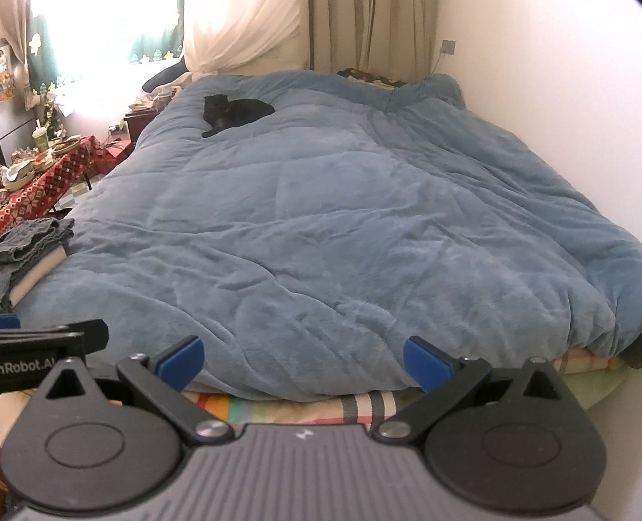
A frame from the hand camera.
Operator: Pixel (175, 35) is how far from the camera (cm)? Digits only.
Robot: 149.5
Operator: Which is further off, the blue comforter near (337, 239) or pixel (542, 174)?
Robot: pixel (542, 174)
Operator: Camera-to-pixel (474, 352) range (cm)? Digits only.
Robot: 39.9
